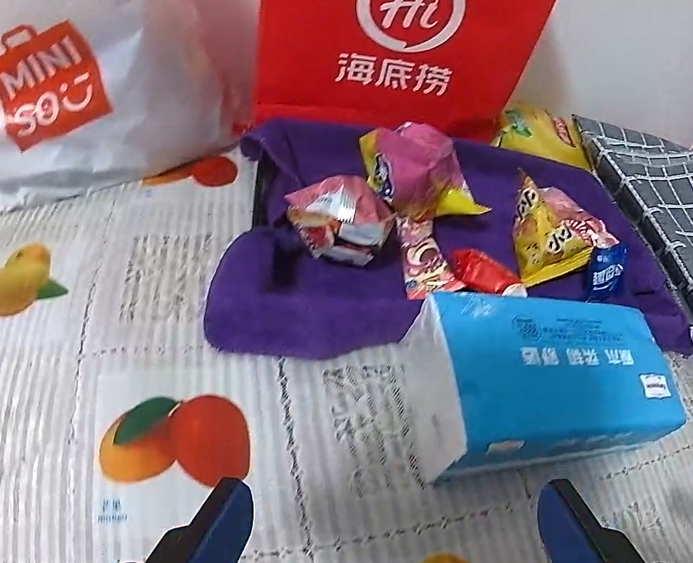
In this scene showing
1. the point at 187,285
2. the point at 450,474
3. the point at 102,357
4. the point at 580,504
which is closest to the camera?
the point at 580,504

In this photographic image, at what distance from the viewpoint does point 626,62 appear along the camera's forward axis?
1.514 feet

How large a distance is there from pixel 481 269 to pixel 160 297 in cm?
20.2

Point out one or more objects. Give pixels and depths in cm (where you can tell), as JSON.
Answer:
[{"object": "red paper bag", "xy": [403, 0], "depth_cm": 29.8}, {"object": "purple cloth", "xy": [287, 313], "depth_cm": 23.1}, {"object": "blue tissue pack", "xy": [548, 386], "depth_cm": 19.2}, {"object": "white plastic bag", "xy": [46, 35]}]

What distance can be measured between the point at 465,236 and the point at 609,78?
37.8cm

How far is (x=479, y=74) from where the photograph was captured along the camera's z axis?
0.349 m

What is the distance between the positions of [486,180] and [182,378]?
1.041ft

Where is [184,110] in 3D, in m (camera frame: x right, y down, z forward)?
(-0.129, -0.140, 0.322)

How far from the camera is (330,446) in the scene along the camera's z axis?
0.218 m

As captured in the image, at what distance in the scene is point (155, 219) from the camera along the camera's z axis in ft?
1.028

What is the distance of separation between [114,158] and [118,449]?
227 mm

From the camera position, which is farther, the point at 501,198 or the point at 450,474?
the point at 501,198

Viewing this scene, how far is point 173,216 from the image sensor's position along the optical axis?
0.319 m

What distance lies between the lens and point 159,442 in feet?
0.667

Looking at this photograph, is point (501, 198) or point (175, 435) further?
point (501, 198)

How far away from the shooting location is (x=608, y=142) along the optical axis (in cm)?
45.3

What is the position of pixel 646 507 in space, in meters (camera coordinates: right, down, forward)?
(0.191, 0.137, 0.209)

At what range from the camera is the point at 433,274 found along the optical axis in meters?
0.282
